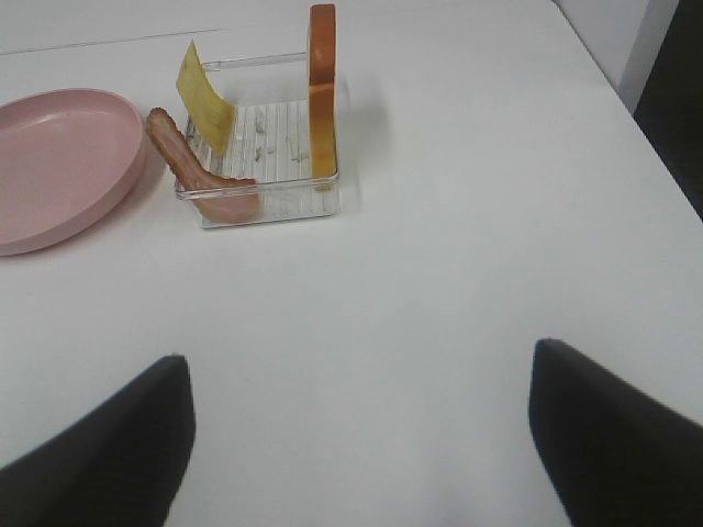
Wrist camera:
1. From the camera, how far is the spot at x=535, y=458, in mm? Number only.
327
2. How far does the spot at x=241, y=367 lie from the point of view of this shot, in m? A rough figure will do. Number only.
0.38
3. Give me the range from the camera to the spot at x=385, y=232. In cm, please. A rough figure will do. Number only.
45
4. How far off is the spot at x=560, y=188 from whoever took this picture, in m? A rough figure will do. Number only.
0.47
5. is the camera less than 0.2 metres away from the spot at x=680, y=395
no
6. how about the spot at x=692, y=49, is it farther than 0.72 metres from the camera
yes
